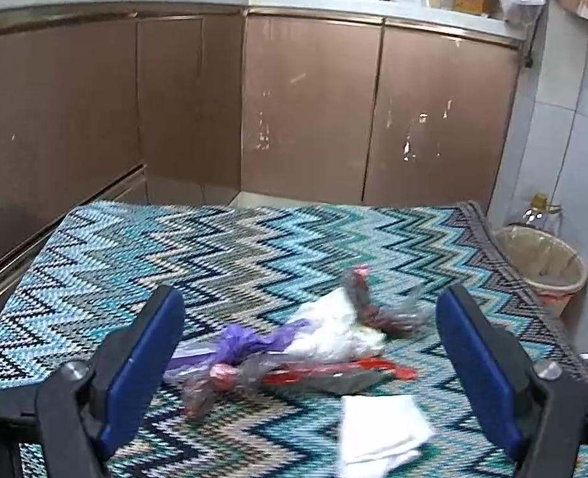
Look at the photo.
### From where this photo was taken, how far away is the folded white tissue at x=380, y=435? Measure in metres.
About 0.252 metres from the camera.

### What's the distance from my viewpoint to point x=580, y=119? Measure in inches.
It's roughly 33.3 inches from the lens.

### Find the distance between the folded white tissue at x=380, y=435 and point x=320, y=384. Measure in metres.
roughly 0.066 metres

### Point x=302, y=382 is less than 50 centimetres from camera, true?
Yes

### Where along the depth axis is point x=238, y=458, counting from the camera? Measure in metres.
That's 0.248 metres.

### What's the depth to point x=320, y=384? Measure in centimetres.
Its depth is about 29.8 centimetres.

